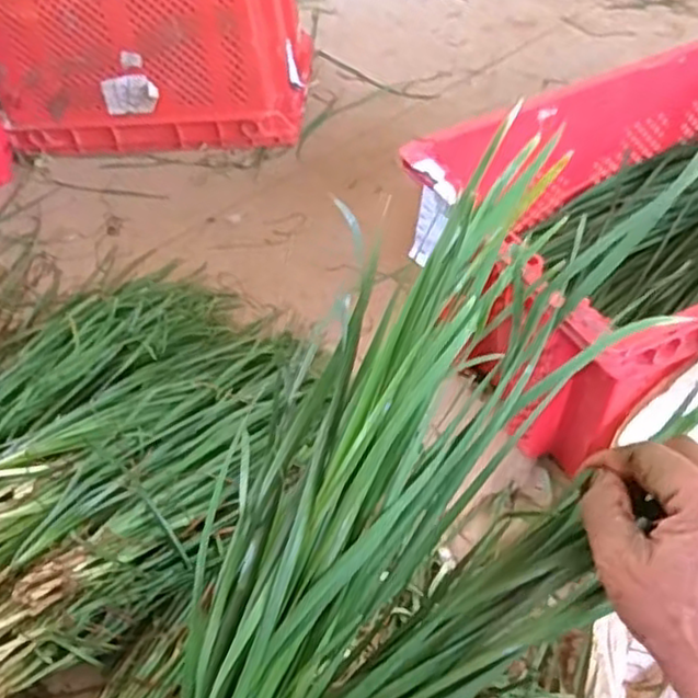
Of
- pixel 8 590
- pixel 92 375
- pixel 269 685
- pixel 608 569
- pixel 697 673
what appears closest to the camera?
pixel 697 673

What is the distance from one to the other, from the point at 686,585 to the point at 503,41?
178.9cm

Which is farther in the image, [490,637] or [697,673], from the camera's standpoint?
[490,637]

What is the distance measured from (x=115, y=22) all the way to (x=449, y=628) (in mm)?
1436

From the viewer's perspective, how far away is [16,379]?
1.110 meters

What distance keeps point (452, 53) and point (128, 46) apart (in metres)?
0.761

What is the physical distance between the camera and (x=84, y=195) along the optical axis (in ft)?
5.186

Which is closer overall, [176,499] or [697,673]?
[697,673]

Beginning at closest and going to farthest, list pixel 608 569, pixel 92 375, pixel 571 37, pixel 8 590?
pixel 608 569, pixel 8 590, pixel 92 375, pixel 571 37

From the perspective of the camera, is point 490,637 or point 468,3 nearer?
point 490,637

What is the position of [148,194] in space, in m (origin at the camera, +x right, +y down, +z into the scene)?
(-0.402, -0.303, 1.557)

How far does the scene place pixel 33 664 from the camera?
2.722 feet

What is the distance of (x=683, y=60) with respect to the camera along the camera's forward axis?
1.157 m

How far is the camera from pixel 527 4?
6.616ft

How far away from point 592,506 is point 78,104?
1.533 m

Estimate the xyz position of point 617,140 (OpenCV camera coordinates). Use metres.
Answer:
(0.395, -0.302, 1.193)

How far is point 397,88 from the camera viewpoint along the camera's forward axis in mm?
1841

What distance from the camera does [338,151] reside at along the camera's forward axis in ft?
5.250

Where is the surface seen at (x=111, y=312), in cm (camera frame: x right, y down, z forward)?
(-37.1, -5.4, 118.8)

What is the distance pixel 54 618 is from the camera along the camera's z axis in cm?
83.2

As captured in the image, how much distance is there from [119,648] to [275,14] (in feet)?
4.071

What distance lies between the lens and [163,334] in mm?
1189

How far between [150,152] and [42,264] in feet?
1.221
